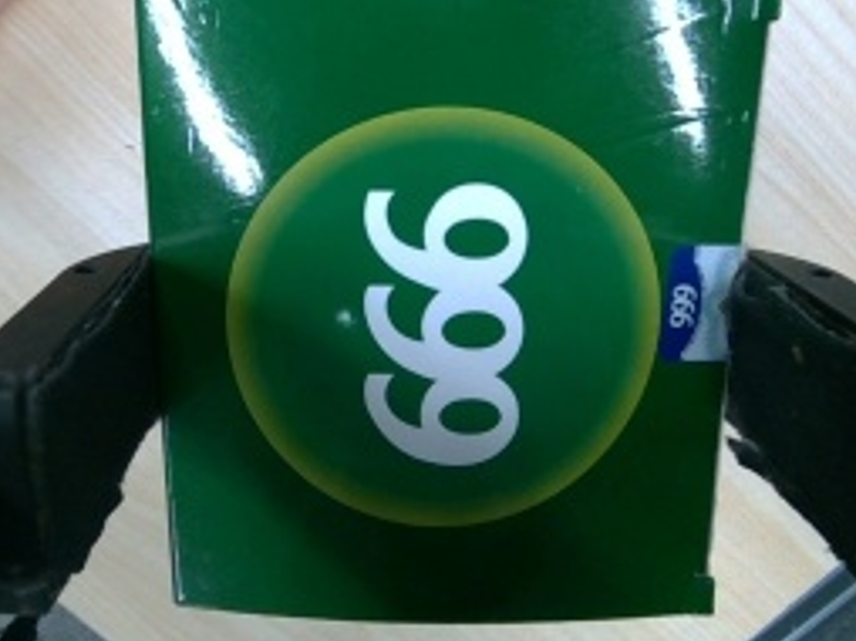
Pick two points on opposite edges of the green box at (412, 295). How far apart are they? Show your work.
True size ≈ 6.8 cm
Edge pixels: (160, 295), (716, 295)
Size in pixels = 716 - 160 = 556 px
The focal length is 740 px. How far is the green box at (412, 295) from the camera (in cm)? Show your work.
Depth = focal length · true size / size in pixels = 740 · 6.8 / 556 = 9.1 cm
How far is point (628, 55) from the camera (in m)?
0.082
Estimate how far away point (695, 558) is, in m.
0.095
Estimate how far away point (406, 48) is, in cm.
8.3
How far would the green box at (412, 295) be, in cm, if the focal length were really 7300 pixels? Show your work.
Depth = focal length · true size / size in pixels = 7300 · 6.8 / 556 = 89.3 cm
